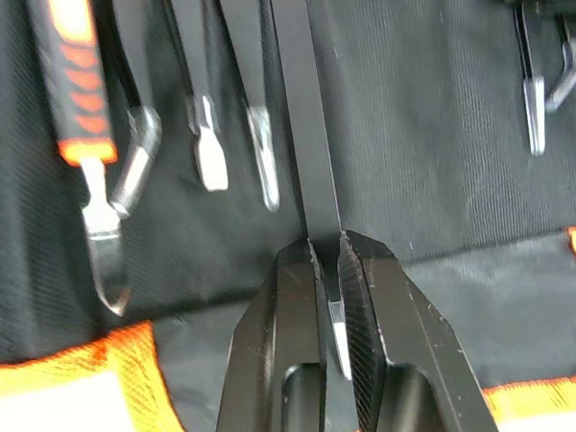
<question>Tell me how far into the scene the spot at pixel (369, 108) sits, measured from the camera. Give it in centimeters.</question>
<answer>10.8 centimeters</answer>
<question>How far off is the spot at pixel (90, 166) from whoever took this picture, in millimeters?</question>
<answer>84 millimeters</answer>
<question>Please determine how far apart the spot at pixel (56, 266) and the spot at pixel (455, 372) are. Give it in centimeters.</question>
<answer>8.8 centimeters</answer>
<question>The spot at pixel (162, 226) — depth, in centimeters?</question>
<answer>9.9 centimeters</answer>
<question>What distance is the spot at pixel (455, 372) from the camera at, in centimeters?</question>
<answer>5.8 centimeters</answer>
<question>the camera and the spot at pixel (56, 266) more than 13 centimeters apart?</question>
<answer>no</answer>
